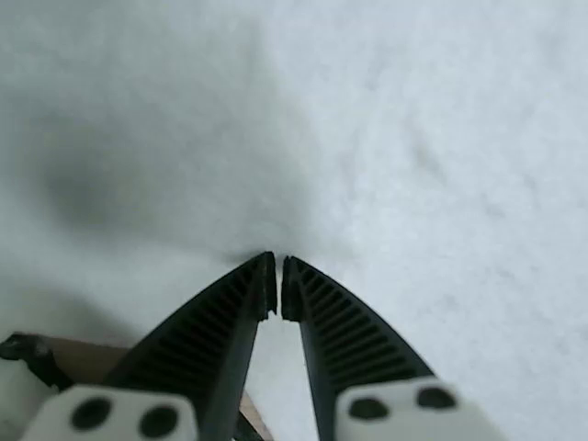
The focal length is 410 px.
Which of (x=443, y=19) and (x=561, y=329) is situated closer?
(x=443, y=19)

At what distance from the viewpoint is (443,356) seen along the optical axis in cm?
14.1

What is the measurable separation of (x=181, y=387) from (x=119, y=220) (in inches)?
2.38

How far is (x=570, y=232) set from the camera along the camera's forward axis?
116 millimetres

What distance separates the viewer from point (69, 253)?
0.416 feet

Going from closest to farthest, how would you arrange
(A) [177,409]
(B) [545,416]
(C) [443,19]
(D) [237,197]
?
(A) [177,409], (C) [443,19], (D) [237,197], (B) [545,416]

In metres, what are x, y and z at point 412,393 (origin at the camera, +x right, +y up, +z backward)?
(0.020, -0.031, -0.075)

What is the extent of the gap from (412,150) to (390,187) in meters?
0.012

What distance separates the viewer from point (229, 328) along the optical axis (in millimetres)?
96

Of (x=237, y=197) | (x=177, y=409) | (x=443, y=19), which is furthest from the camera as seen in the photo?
(x=237, y=197)

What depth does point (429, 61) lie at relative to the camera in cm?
9.8

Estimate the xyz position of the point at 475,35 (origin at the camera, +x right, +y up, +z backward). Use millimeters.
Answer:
(39, 42, -95)

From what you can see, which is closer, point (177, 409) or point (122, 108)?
point (177, 409)

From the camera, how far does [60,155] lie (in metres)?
0.114

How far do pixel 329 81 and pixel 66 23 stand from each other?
63mm

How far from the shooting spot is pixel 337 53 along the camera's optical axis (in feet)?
0.322

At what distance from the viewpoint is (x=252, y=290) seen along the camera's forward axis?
107 mm

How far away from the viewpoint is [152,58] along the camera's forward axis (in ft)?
0.334

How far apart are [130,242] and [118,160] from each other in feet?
0.083

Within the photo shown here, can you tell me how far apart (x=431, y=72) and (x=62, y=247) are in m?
0.115

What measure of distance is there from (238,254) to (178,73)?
5.3cm

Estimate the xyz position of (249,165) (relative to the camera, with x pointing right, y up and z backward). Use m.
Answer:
(-0.015, 0.015, -0.113)
